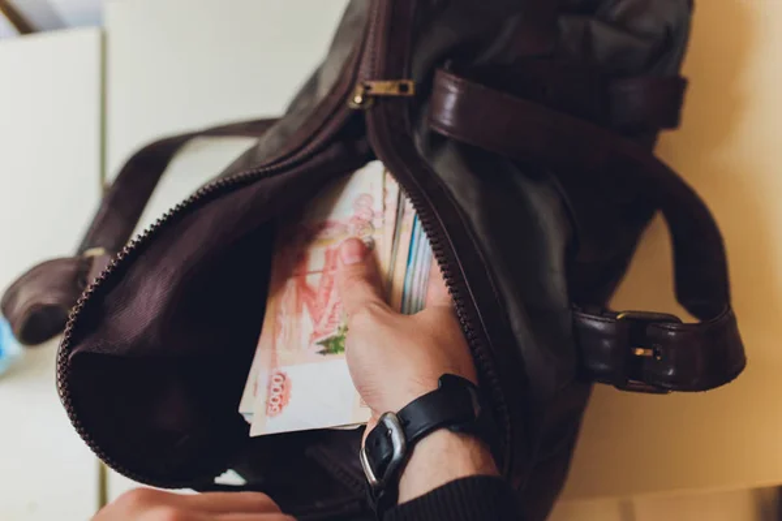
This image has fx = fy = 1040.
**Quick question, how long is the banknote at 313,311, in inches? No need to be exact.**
Looks like 6 in.

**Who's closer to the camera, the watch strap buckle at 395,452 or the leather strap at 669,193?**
Pretty sure it's the watch strap buckle.

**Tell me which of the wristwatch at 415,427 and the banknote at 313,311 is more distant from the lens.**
The banknote sits farther back.

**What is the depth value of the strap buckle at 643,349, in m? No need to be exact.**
I'd estimate 0.52 m.

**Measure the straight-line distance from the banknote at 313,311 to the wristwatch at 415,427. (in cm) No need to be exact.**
It's about 12 cm.

